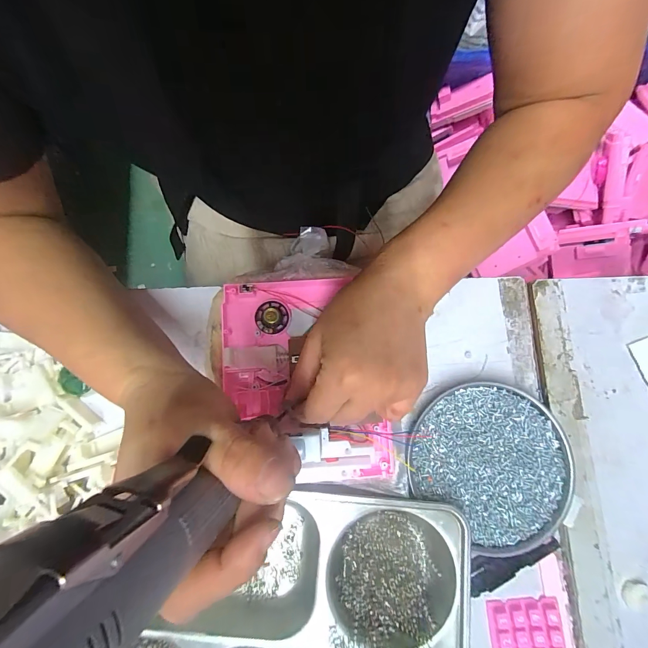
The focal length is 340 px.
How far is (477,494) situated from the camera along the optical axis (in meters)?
0.28

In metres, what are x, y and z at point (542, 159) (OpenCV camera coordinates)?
(0.153, -0.115, 0.239)

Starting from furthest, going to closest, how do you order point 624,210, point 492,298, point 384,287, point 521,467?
point 624,210, point 492,298, point 521,467, point 384,287

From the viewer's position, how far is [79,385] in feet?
0.97

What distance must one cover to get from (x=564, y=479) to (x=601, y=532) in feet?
0.20

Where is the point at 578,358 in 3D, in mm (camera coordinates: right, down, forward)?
(237, 32, 310)

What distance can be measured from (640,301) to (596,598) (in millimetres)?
269

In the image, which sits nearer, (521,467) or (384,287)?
(384,287)

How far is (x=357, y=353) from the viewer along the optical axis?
0.652ft

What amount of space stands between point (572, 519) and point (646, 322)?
0.20m

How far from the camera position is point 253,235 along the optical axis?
39.9cm

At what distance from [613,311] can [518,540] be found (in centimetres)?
23.1

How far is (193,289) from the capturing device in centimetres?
33.3

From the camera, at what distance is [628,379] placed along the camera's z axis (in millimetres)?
308

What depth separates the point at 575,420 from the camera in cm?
30.1

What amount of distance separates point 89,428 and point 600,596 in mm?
458

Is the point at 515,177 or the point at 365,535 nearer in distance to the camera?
the point at 515,177

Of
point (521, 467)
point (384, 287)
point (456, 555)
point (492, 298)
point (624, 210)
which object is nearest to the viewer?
point (384, 287)

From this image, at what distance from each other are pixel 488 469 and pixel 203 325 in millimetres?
291

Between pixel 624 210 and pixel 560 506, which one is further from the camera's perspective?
pixel 624 210

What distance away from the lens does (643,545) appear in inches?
10.95

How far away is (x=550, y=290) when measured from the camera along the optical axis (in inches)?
12.75

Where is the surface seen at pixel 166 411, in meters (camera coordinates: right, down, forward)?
(-0.070, 0.039, 0.148)
